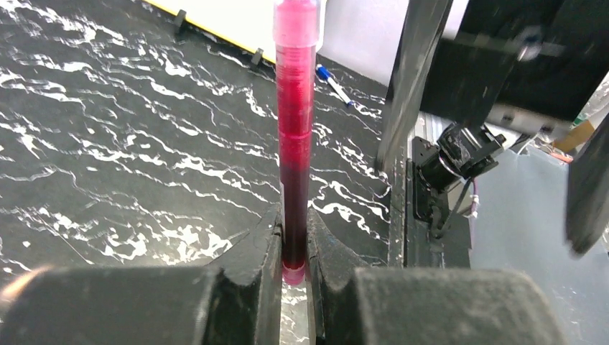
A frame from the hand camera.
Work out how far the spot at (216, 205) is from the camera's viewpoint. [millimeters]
It's roughly 406 mm from the lens.
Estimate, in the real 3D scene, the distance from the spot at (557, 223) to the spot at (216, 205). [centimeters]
I get 71.9 cm.
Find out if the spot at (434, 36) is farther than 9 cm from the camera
Yes
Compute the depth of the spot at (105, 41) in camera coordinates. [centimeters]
49.2 cm, roughly.
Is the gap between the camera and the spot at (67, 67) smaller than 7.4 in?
No
